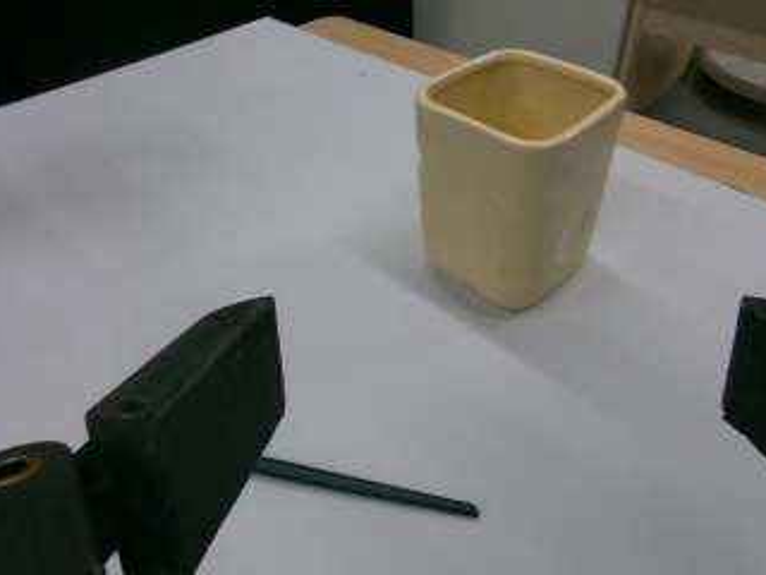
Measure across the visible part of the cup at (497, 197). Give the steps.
Physical size ~ 12.8 cm
Edges: (476, 291), (531, 53)
Apparent size = sqrt((531 - 476)**2 + (291 - 53)**2) = 244 px
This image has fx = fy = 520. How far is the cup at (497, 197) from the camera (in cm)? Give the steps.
Distance from the camera = focal length * physical size / apparent size = 520 * 12.8 / 244 = 27.3 cm
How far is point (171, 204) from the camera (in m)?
0.362
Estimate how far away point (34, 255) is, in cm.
32.4
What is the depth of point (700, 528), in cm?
20.8
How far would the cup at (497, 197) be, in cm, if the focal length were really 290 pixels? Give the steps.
Distance from the camera = focal length * physical size / apparent size = 290 * 12.8 / 244 = 15.2 cm
